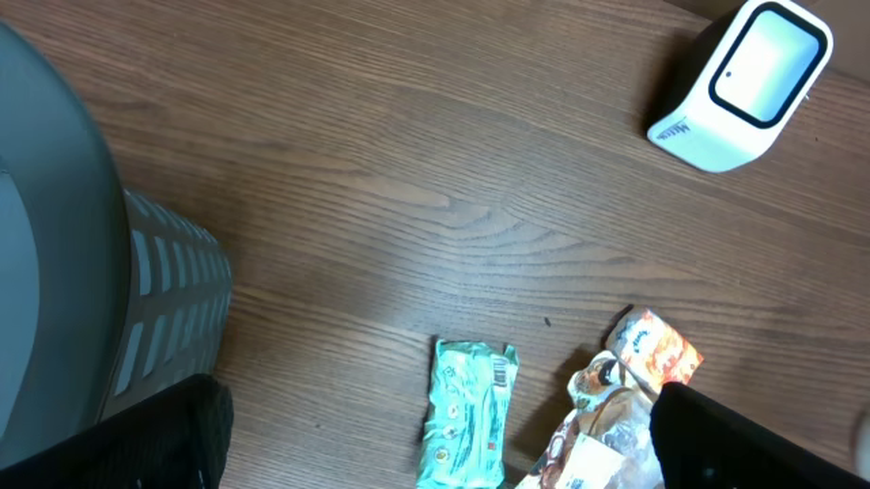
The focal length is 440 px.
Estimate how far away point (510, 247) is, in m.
0.403
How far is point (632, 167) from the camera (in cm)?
42.5
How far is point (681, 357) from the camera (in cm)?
39.6
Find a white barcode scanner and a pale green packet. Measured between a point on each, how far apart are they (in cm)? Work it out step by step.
White barcode scanner: at (759, 55), depth: about 35.8 cm
Pale green packet: at (472, 371), depth: about 36.8 cm
Difference across the image: about 35.2 cm
Depth difference = 36.8 - 35.8 = 1.0 cm
Distance = sqrt(difference across the image^2 + depth difference^2) = sqrt(35.2^2 + 1.0^2) = 35.2 cm
